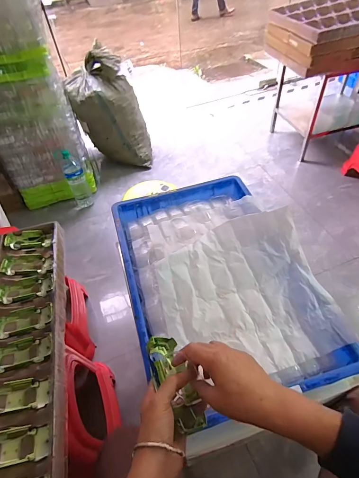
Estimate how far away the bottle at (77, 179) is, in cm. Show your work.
Edges: (63, 150), (88, 207)
Physical size ≈ 33.3 cm
Size in pixels = sqrt((88 - 63)^2 + (207 - 150)^2) = 62 px
Focal length ≈ 290 px
Distance from the camera = focal length * physical size / size in pixels = 290 * 33.3 / 62 = 155.8 cm
